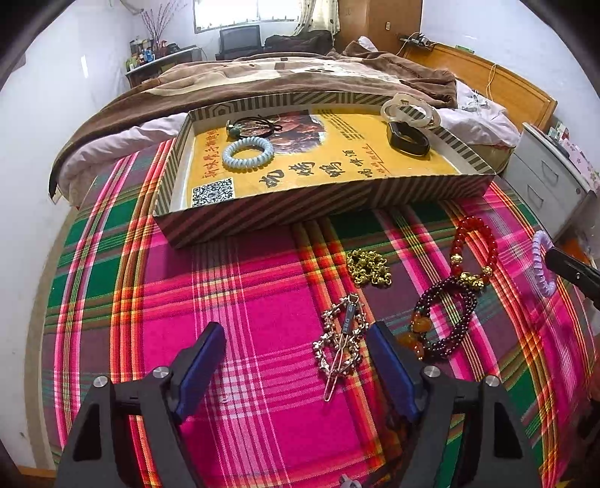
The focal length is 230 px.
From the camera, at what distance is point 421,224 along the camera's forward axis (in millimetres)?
169

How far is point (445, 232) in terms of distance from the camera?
0.165m

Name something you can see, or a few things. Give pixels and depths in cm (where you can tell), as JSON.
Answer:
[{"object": "garnet bracelet", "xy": [446, 319]}, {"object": "tray", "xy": [300, 210], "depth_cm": 15.2}, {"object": "hair clip", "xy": [339, 347], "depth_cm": 11.3}, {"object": "table", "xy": [240, 300], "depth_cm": 13.3}]

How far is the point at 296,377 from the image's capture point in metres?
0.108

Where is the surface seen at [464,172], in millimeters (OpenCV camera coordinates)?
(209, -113, 217)

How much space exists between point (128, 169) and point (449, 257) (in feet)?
1.227

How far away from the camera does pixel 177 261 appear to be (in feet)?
0.485

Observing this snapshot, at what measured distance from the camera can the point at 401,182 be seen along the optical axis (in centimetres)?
15.0

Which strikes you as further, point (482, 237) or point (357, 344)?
point (482, 237)

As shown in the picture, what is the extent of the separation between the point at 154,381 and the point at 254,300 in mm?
77

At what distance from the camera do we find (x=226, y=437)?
0.289ft

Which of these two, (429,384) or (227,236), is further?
(227,236)

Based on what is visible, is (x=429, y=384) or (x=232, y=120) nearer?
(x=429, y=384)

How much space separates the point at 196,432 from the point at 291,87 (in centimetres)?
75.9

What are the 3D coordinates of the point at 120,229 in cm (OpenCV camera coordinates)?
(-16.6, -3.1, 16.8)

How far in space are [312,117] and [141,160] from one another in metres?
0.246

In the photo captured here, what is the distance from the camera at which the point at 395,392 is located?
0.075 metres

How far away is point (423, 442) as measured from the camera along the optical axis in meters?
0.041
